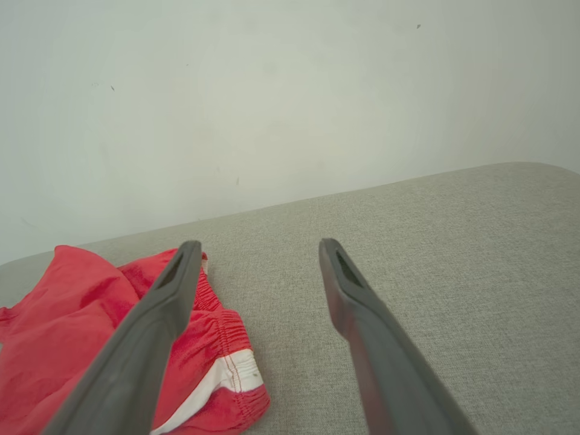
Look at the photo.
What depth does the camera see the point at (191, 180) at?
0.648 metres.
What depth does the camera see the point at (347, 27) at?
0.526 metres.
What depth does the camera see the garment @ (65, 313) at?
0.249 metres.
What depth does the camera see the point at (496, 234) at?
0.287 metres.
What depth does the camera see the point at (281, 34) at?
0.533 metres.
